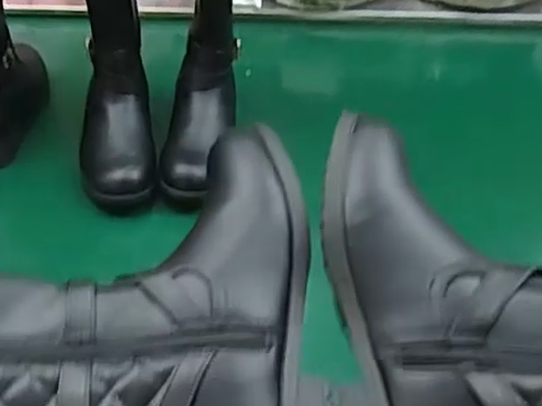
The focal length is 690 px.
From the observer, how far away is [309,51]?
1207mm

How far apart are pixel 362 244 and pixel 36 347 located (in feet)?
0.60

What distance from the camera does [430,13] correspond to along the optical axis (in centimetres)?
116.1

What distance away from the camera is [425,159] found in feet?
4.45

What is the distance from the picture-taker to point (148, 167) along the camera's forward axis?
0.76m

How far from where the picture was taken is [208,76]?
0.78 metres

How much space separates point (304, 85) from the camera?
1216mm

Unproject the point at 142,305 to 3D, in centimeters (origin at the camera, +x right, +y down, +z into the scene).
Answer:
(-7.0, 5.5, 36.2)

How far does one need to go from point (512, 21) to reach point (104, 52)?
0.75 metres

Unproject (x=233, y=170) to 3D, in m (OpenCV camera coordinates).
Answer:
(-0.026, -0.020, 0.428)

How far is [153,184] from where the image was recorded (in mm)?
759

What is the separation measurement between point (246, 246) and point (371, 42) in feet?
3.10

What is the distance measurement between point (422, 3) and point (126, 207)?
0.65 m

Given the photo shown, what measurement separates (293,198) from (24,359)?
6.83 inches

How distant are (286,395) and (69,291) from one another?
0.13 metres

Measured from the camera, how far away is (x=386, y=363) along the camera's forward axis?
0.36m

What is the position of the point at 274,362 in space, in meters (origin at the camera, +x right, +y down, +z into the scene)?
(-0.001, 0.082, 0.360)

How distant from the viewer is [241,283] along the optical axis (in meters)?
0.39
